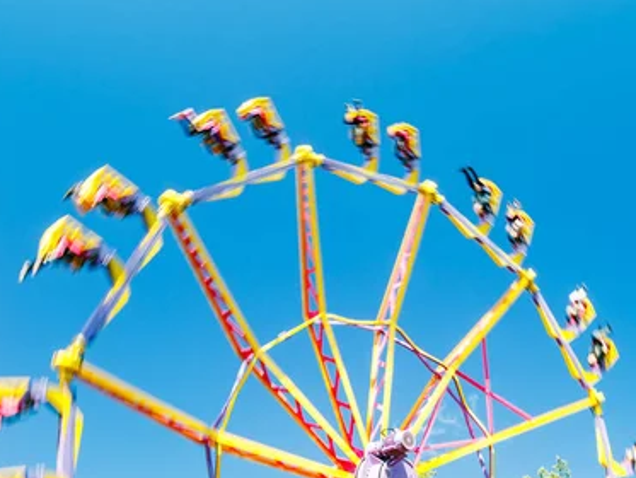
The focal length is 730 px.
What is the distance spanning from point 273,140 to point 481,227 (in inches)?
196

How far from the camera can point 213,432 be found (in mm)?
9983

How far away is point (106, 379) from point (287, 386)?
3.69 metres

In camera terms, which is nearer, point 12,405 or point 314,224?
point 12,405

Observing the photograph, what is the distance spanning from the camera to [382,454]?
11.4m

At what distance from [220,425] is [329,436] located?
7.55ft

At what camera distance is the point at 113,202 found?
9586mm

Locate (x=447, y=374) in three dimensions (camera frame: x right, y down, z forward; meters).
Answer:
(2.38, 2.48, 13.27)

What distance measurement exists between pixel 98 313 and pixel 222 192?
288 cm

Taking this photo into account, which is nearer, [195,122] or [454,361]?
[195,122]

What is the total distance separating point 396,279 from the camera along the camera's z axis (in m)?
13.7

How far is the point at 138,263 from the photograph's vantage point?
9.03 meters

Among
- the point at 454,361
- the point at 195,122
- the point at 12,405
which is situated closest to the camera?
the point at 12,405

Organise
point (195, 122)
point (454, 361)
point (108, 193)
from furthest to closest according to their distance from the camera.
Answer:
point (454, 361), point (195, 122), point (108, 193)

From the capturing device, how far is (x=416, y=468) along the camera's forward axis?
38.8ft

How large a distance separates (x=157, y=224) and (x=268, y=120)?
11.5 ft

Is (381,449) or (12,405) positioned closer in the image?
(12,405)

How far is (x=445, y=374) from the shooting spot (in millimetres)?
13277

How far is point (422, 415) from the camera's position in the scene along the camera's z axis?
13.0 meters

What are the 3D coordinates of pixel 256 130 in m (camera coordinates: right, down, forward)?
(-1.02, -1.83, 12.42)

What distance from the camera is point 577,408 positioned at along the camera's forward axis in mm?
13829

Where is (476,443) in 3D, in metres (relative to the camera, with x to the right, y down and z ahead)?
(2.81, 3.61, 12.80)

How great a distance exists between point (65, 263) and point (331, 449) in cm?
545
